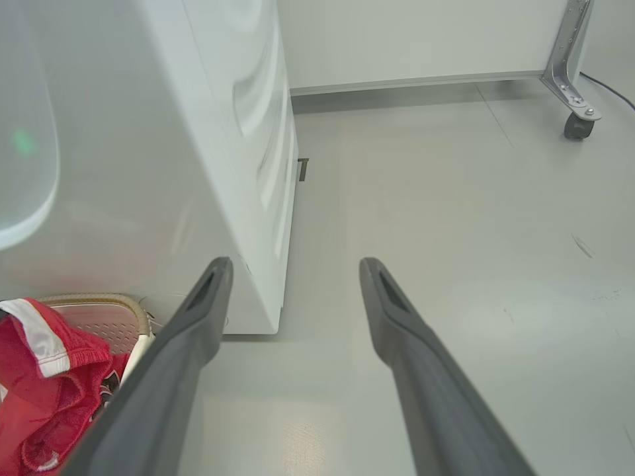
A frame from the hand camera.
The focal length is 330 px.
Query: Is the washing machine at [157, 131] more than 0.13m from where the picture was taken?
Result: Yes.
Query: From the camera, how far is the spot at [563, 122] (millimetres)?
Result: 667mm.
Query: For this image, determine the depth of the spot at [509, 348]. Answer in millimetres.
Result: 382mm.
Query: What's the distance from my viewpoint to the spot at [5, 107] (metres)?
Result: 0.171m.
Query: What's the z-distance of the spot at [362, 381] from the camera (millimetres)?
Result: 361mm.
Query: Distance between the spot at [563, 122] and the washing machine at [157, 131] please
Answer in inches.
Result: 30.3in.
